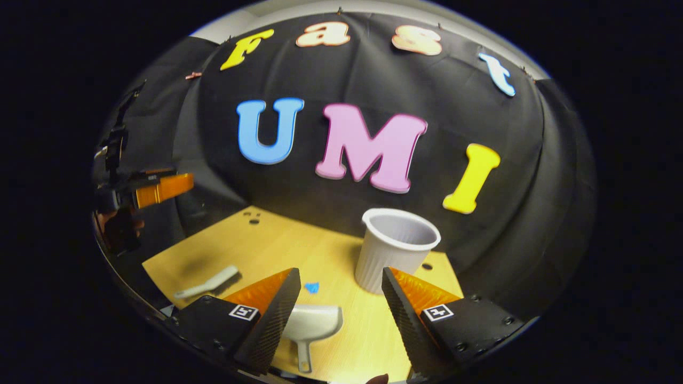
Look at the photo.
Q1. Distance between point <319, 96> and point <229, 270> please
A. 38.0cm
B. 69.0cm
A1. B.

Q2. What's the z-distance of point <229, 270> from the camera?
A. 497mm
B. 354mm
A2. B.

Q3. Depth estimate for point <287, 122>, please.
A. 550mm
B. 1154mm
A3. A.

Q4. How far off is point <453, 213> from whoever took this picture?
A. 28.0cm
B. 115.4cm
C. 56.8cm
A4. C.

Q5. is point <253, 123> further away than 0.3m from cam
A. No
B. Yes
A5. B.

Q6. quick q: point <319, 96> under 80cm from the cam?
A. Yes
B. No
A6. A.

